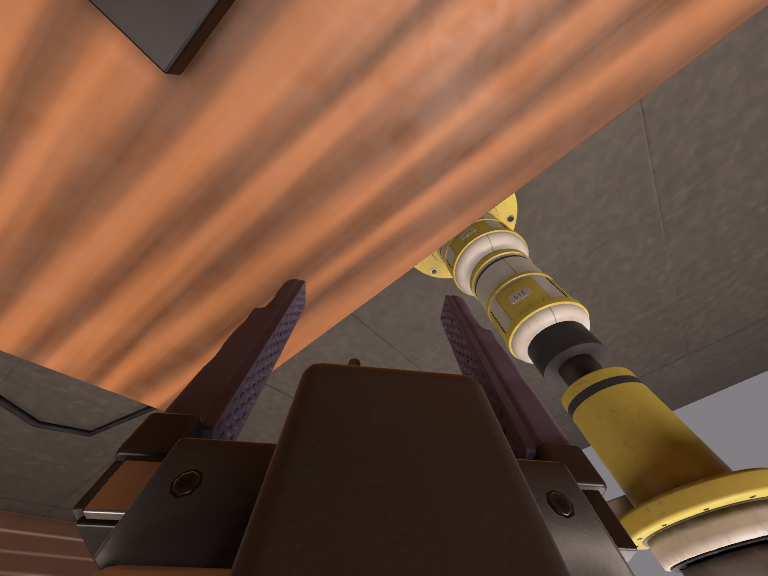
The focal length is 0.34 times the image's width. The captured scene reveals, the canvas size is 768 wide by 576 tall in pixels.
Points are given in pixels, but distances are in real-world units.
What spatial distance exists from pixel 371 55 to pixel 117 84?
151mm

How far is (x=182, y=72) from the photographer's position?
0.17 metres

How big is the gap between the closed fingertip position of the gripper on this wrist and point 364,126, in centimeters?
12.2

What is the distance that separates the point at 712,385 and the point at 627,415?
2557mm

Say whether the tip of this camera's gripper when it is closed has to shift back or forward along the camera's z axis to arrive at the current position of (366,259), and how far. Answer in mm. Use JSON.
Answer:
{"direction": "forward", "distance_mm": 86}

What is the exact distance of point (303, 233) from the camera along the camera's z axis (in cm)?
23.4

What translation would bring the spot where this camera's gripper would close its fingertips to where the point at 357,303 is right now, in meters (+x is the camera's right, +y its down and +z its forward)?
(-0.021, 0.008, 0.113)

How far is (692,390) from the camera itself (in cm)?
196.6

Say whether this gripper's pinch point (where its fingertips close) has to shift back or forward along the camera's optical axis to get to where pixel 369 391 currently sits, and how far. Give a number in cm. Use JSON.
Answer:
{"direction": "back", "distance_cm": 12.5}

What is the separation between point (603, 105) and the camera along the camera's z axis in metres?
0.21

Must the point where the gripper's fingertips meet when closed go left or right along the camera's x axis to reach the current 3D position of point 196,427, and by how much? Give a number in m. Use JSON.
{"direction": "left", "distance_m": 0.040}

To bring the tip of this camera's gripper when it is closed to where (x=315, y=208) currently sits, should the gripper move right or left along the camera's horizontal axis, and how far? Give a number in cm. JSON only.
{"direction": "left", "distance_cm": 4.8}

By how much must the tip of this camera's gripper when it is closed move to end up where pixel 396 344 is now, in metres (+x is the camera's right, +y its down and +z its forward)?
(0.064, 0.260, 1.184)

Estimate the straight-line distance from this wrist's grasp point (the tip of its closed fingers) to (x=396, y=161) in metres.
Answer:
0.11

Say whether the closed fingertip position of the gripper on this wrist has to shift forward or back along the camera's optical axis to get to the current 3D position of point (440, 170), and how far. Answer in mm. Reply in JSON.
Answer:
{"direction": "forward", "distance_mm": 50}

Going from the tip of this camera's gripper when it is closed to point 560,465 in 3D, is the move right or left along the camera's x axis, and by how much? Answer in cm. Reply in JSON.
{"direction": "right", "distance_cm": 4.3}

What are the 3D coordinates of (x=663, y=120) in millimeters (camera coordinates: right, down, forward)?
(899, -539, 918)

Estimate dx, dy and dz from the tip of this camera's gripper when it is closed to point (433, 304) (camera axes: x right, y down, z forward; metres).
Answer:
(0.220, 0.064, 1.071)

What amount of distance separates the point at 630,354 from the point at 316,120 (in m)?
2.11

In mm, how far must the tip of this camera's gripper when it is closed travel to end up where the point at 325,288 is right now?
110
